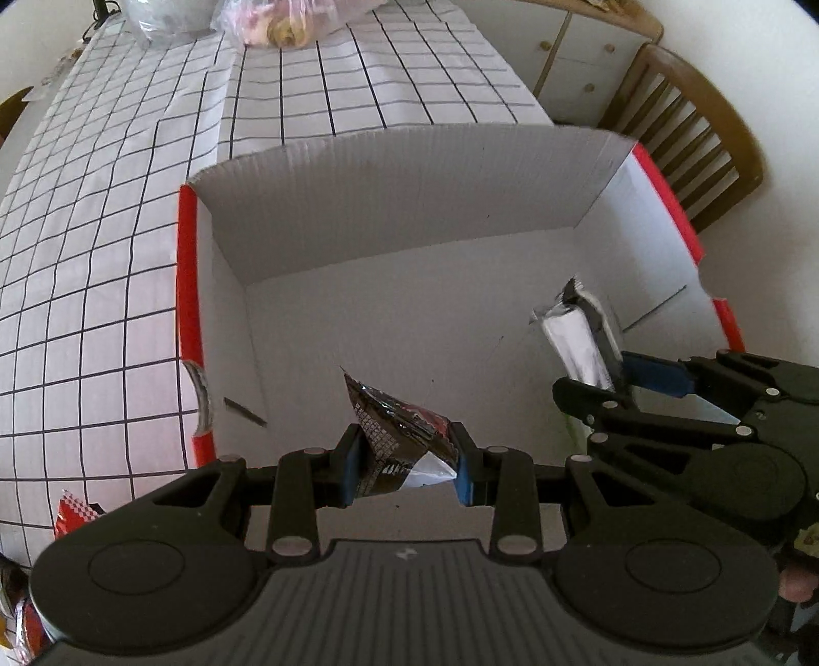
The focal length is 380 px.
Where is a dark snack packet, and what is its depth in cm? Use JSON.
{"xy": [410, 452], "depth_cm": 13.0}
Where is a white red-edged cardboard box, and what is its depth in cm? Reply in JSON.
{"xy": [396, 257], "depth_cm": 26.4}
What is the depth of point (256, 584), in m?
0.048
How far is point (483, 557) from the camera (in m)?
0.056
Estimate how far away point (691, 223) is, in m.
0.640
